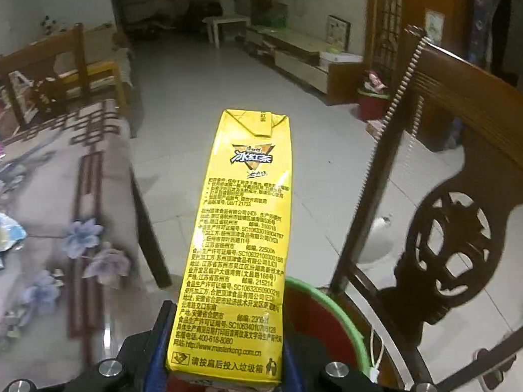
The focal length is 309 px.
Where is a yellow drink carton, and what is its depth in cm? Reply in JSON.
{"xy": [237, 243], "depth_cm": 11.2}
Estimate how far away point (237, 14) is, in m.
3.860
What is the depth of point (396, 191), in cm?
148.7
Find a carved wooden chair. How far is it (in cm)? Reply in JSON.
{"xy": [466, 219], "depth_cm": 32.5}
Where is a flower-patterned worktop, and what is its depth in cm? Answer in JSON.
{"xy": [82, 238], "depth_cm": 35.8}
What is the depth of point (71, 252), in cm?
34.5
